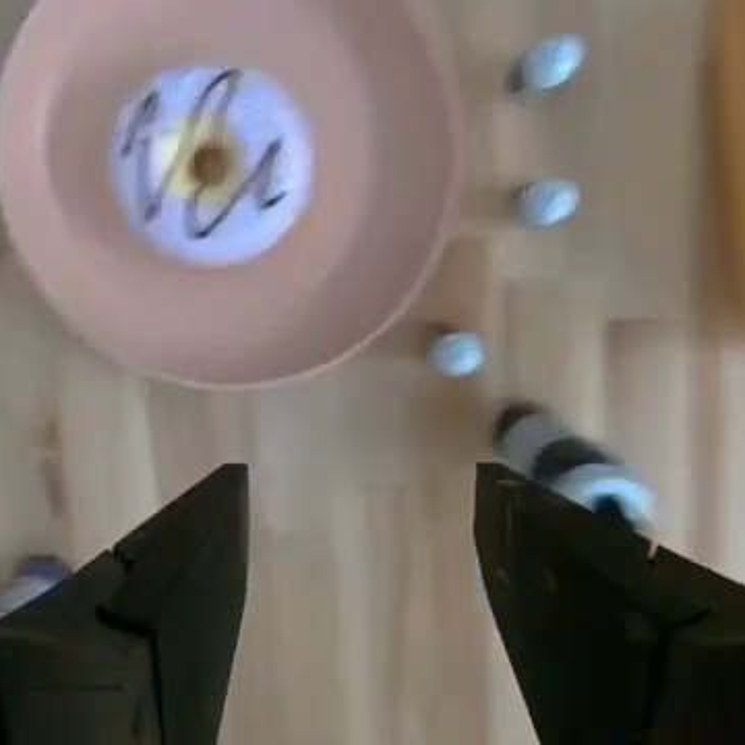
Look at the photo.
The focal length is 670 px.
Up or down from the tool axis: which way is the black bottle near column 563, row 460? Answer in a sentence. In the gripper's frame, pointing straight at the black bottle near column 563, row 460 requires the gripper to move down.
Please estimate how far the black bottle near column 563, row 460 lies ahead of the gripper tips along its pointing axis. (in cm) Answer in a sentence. The axial distance from the jaws to the black bottle near column 563, row 460 is 13.3 cm.
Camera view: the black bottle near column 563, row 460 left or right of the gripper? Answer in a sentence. With respect to the fingers, the black bottle near column 563, row 460 is located on the right.
